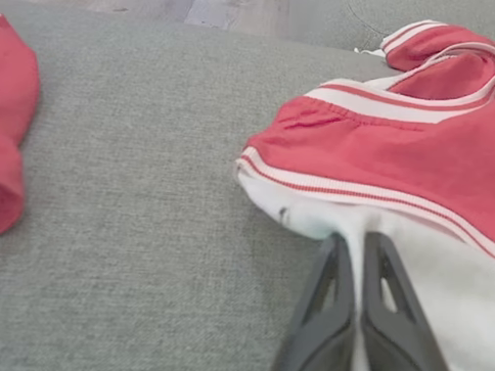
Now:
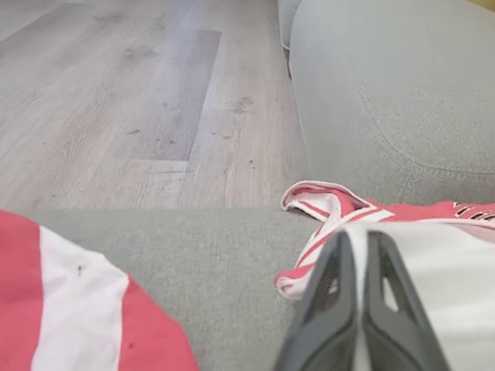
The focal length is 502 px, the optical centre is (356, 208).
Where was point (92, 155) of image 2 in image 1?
hidden
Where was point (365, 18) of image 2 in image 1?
out of view
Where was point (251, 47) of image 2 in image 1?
out of view
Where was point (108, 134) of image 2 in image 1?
[95, 8]
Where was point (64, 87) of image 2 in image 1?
out of view
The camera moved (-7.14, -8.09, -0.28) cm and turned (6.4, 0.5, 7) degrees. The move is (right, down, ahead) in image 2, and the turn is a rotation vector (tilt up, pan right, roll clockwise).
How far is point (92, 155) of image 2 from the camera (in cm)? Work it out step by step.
Same point in image 1: hidden, so can't triangulate
Estimated depth ≈ 111.4 cm
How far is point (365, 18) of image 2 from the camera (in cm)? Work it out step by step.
Same point in image 1: out of view, so can't triangulate
Estimated depth ≈ 102.9 cm
